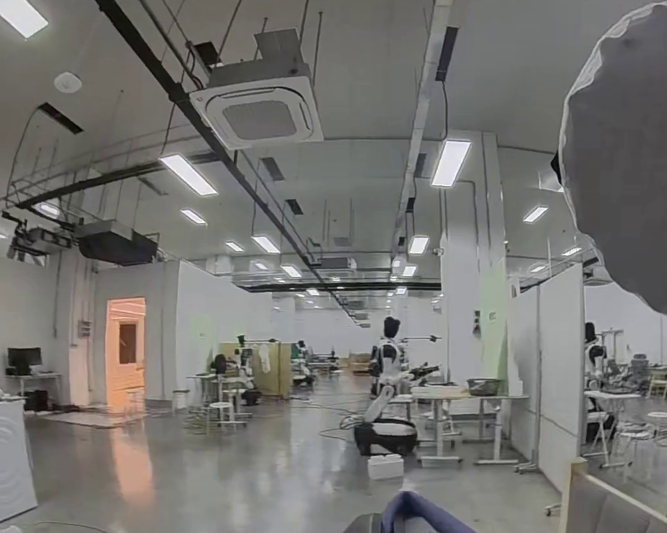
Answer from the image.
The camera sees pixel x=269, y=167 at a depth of 25.3 feet.
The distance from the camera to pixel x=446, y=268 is 19.7 feet.
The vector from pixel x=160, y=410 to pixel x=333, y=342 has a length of 12.1 feet.
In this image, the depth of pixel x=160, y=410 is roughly 20.7 feet.
